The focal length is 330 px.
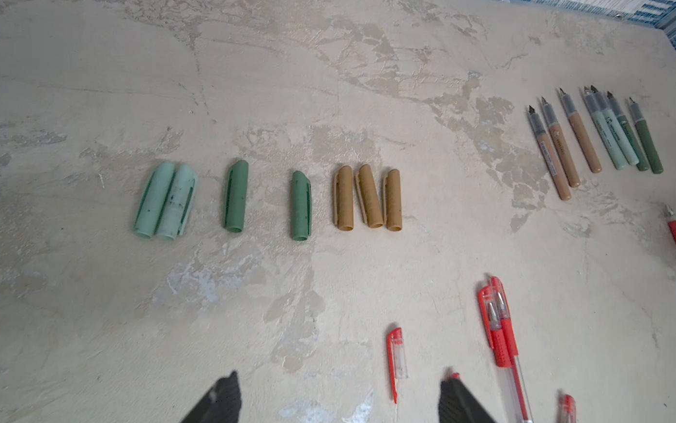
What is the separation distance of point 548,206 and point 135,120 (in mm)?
435

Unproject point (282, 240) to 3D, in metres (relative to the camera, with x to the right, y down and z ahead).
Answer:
(-0.047, 0.022, 0.276)

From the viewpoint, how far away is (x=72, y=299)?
8.74 inches

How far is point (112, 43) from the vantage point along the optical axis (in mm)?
298

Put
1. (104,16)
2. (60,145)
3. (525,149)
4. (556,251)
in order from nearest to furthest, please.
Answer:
(60,145), (104,16), (556,251), (525,149)

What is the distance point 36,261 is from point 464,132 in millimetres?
407

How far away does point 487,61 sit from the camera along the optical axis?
17.52 inches

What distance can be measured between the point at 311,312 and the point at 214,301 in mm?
74

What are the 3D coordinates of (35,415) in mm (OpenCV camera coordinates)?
(-182, 115, 197)

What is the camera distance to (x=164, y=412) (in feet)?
0.703

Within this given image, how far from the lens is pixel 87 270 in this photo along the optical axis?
9.06 inches

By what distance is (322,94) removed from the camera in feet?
1.127

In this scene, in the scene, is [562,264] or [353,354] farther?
[562,264]

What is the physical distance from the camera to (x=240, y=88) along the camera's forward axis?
0.318m

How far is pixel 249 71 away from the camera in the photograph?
0.329 meters

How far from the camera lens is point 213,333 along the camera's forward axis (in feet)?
0.780

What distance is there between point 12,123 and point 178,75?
0.127 m

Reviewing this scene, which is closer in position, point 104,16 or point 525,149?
point 104,16

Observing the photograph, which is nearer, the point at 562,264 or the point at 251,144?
the point at 251,144

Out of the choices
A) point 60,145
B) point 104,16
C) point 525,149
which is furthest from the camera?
point 525,149

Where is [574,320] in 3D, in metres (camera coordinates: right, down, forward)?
(0.242, 0.104, 0.333)

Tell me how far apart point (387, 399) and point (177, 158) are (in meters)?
0.251

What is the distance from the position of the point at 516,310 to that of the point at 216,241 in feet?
0.937
